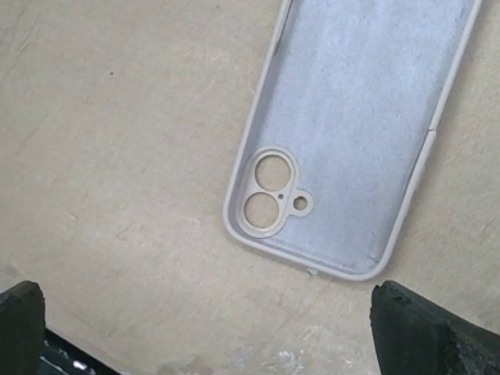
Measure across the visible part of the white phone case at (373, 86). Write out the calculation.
Physical span ≈ 7.7 cm
Edge pixels: (270, 52), (441, 109)
Span in the image = √((441 − 270)² + (109 − 52)²) = 180 px
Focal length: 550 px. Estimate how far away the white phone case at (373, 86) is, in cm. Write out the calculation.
Distance = focal length × physical span / span in the image = 550 × 7.7 / 180 = 23.5 cm
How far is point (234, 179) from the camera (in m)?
0.249
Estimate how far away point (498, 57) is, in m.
0.218
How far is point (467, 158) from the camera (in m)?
0.226
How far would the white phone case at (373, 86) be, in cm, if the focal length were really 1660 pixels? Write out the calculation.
Distance = focal length × physical span / span in the image = 1660 × 7.7 / 180 = 71.0 cm
